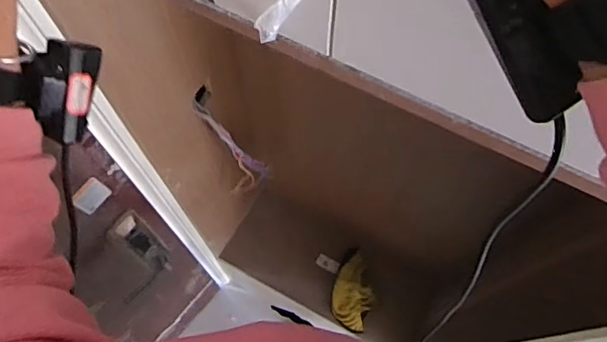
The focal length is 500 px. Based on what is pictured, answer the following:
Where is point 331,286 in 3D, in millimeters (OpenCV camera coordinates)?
(100, 408, 1771)

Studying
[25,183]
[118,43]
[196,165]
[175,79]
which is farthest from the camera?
[196,165]

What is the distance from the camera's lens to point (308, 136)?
4.929 feet

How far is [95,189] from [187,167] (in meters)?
0.281

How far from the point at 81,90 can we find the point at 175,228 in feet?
3.515

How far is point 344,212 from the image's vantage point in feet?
5.224

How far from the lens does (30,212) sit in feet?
1.119

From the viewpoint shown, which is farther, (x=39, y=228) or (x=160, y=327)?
(x=160, y=327)

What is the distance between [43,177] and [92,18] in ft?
1.312

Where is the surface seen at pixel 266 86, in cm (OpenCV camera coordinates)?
(-9.1, -20.6, 122.9)

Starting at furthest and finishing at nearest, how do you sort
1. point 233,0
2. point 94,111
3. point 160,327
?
point 160,327, point 94,111, point 233,0

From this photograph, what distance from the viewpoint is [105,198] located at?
0.978 meters

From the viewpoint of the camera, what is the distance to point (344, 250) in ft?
5.909

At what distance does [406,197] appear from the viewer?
1.420 m

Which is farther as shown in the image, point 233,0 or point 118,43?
point 118,43

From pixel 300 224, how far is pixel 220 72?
77.2 cm

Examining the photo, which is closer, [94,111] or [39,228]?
[39,228]

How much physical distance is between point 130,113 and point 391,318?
1.141m

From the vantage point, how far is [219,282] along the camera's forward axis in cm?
220.5

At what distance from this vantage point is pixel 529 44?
212 millimetres

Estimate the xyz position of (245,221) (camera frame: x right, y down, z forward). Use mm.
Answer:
(-207, 180, 1785)

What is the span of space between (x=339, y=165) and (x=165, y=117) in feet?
2.161

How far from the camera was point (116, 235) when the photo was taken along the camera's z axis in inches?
43.02
